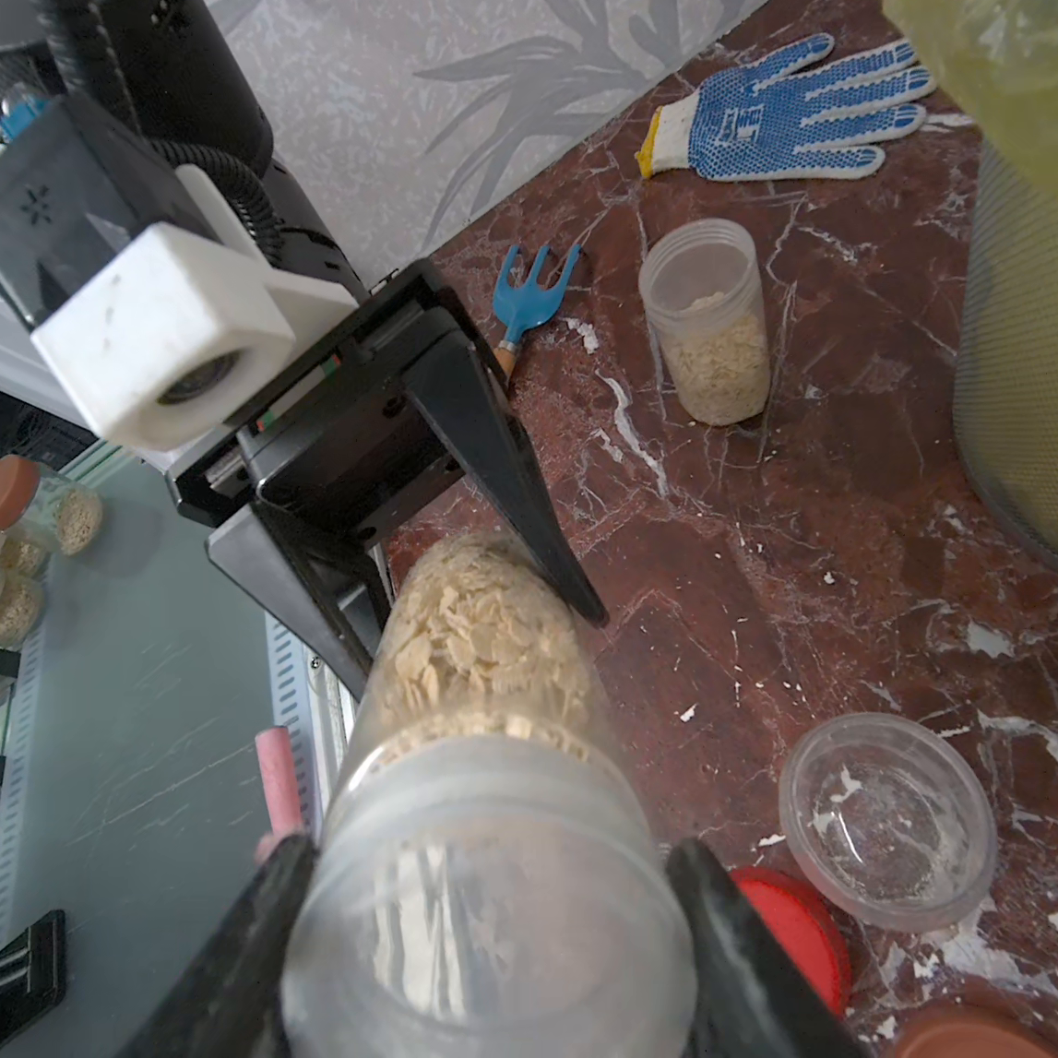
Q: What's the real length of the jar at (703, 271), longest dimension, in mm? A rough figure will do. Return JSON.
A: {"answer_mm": 126}
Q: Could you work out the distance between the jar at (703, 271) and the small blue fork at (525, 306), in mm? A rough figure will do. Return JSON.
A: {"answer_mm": 213}
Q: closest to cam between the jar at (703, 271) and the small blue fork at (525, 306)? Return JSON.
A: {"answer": "jar"}
